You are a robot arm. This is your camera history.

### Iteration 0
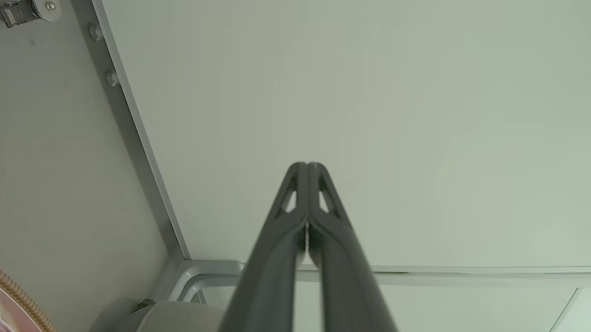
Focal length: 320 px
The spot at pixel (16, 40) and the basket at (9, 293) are 36.3 cm apart.

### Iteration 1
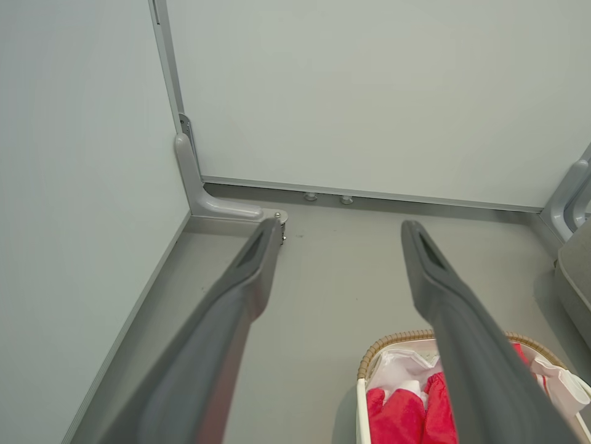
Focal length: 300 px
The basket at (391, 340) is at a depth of 37.0 cm.
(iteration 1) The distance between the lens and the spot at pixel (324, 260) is 64.5 cm.
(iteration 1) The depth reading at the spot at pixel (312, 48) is 51.9 cm.
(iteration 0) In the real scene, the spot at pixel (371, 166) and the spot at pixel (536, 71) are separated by 33.1 cm, point to point.
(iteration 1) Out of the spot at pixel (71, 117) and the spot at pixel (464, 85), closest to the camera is the spot at pixel (71, 117).
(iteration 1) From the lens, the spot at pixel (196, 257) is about 63.2 cm away.
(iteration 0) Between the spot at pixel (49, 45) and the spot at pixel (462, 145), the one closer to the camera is the spot at pixel (49, 45).
